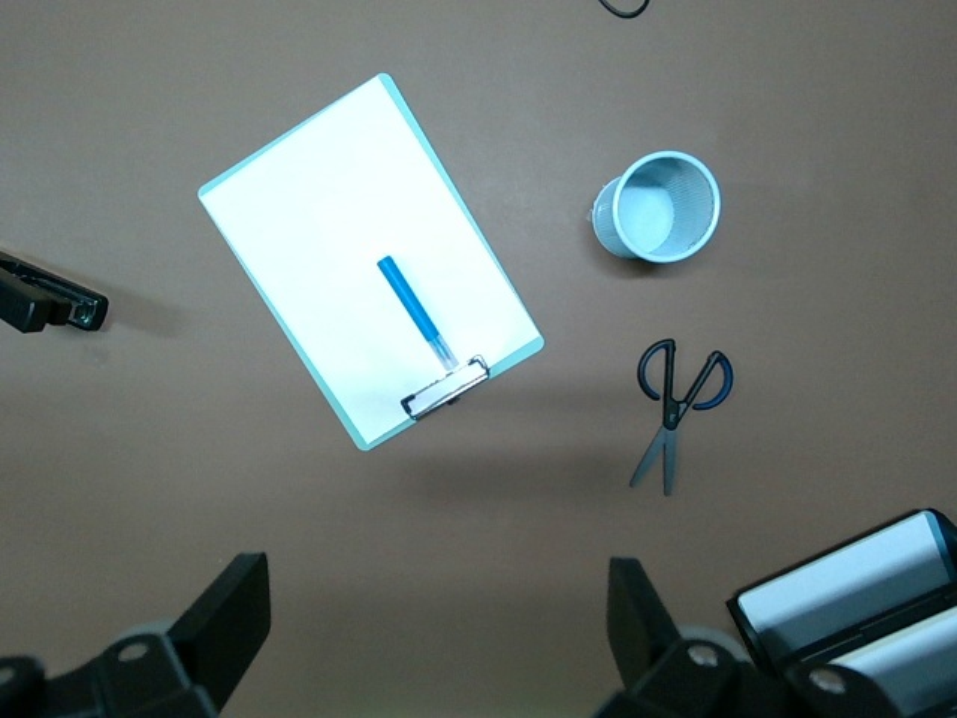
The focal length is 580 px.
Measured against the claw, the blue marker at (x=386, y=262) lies left.
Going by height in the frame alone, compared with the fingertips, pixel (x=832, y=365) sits higher.
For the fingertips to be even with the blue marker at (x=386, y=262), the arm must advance 41.6 cm.
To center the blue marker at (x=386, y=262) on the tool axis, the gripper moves 7.8 cm left and 10.9 cm up.
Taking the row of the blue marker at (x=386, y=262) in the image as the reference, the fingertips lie below it.
